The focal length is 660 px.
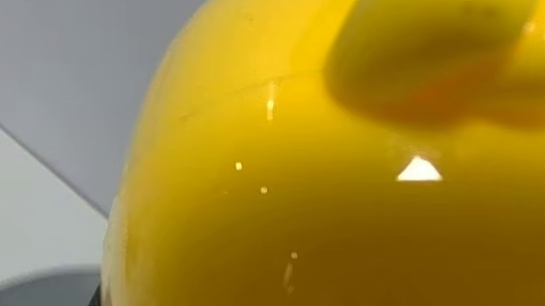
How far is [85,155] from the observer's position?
0.647 metres

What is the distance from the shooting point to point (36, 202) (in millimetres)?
672

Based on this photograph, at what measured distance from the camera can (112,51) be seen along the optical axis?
590 millimetres

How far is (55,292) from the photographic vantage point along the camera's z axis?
20.09 inches

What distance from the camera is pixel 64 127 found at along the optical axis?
0.662 meters

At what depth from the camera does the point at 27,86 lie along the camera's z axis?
0.696 metres

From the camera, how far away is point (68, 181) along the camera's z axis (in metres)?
0.694
